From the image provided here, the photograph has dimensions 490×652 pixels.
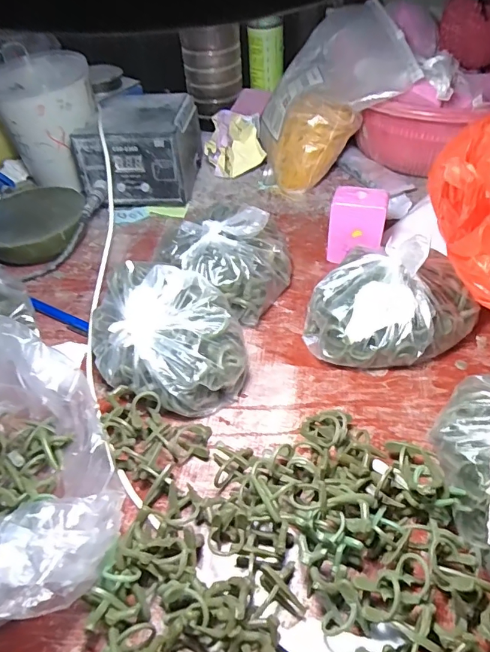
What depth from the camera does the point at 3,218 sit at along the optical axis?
1.581 ft

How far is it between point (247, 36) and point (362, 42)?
0.19 meters

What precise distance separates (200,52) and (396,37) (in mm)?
259

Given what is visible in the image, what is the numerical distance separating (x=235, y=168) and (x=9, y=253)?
0.903 feet

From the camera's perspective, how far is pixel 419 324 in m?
0.34

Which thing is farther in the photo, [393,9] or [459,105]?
[393,9]

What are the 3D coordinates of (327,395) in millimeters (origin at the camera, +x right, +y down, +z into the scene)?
(64, 53, 348)

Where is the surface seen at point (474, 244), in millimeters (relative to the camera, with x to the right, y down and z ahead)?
(169, -60, 332)

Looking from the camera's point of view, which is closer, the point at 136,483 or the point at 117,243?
the point at 136,483

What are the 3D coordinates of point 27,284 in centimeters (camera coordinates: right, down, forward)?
(-21.4, -4.1, 44.4)

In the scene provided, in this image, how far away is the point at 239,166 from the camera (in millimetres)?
555

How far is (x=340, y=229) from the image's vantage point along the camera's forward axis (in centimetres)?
42.3

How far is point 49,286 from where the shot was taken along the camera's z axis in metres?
0.45

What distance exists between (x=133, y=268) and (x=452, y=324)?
25.1 centimetres

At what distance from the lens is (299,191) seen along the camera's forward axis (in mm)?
539

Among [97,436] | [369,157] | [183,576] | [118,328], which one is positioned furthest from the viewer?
[369,157]

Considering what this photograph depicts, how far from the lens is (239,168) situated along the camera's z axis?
0.56 metres

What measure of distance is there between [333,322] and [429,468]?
0.407ft

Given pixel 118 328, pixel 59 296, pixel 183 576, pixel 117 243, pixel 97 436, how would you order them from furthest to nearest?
pixel 117 243
pixel 59 296
pixel 118 328
pixel 97 436
pixel 183 576

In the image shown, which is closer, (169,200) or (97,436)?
(97,436)

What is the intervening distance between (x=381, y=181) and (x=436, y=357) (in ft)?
0.83

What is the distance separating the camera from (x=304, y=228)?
1.637 ft

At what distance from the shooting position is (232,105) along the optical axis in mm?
629
